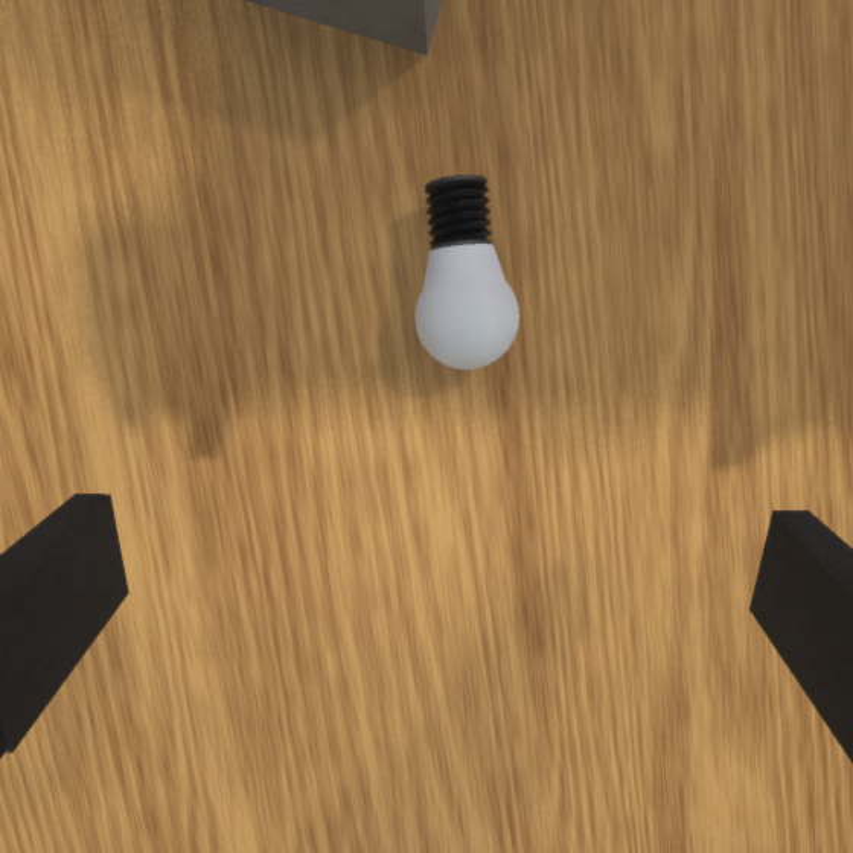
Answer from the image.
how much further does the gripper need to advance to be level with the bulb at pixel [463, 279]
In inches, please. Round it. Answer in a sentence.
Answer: The approach-axis offset between the TCP and the bulb at pixel [463, 279] is 1 inch.
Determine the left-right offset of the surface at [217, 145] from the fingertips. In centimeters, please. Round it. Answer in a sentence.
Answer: The side offset from the fingertips to the surface at [217, 145] works out to 4 centimeters to the left.
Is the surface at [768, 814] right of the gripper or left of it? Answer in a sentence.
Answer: Relative to the end effector, the surface at [768, 814] falls on the right.
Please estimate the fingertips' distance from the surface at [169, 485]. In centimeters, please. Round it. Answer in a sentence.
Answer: Measured at the fingertips, my distance to the surface at [169, 485] is 7 centimeters.
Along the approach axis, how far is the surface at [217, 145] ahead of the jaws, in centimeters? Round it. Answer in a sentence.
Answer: The forward distance from the fingertips along the tool axis to the surface at [217, 145] is 5 centimeters.
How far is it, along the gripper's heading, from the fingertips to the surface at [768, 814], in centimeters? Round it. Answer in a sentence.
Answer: Only counting the approach direction, the surface at [768, 814] is forward of the fingertip plane by 2 centimeters.
